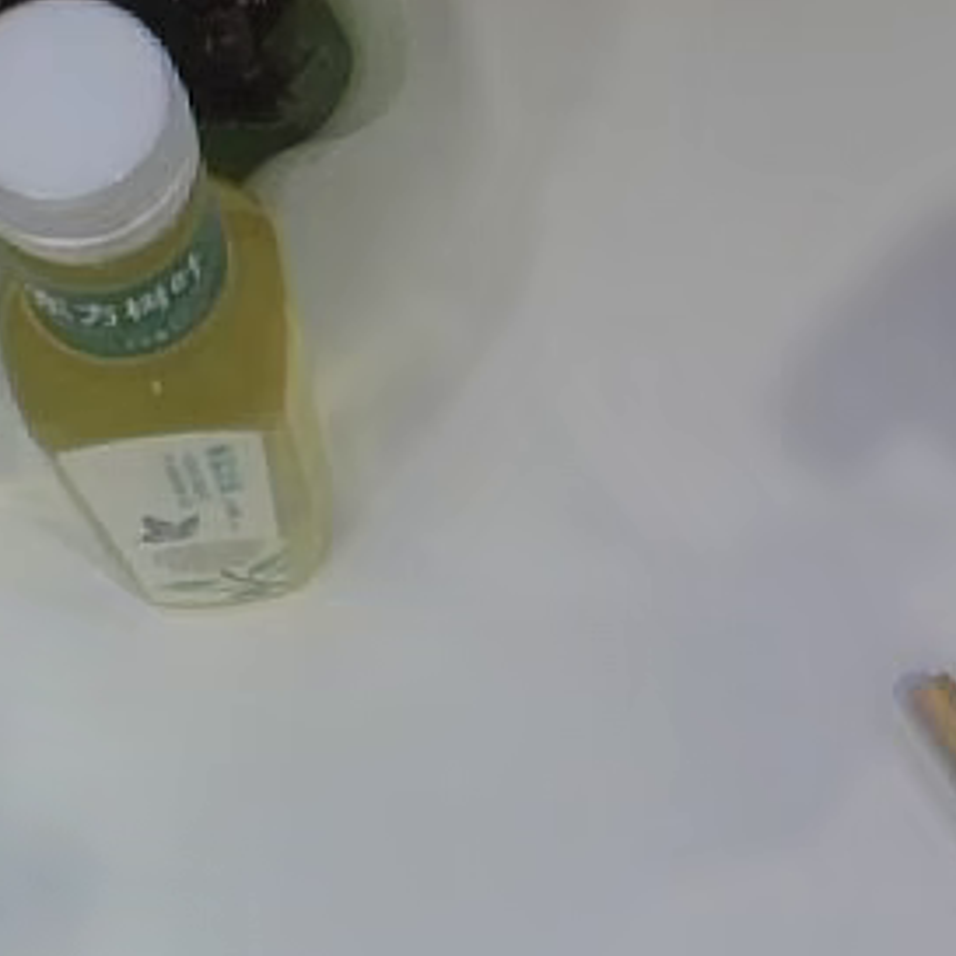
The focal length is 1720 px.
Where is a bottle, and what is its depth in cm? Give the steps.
Position in the image: (159, 379)
Edges: (1, 335), (280, 268)
Size in the image = √((280 - 1)² + (335 - 268)²) = 287 px
Actual size ≈ 5.8 cm
Depth = focal length · actual size / size in the image = 1720 · 5.8 / 287 = 34.8 cm
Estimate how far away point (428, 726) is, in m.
0.466
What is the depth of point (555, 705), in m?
0.464
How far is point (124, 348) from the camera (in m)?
0.332
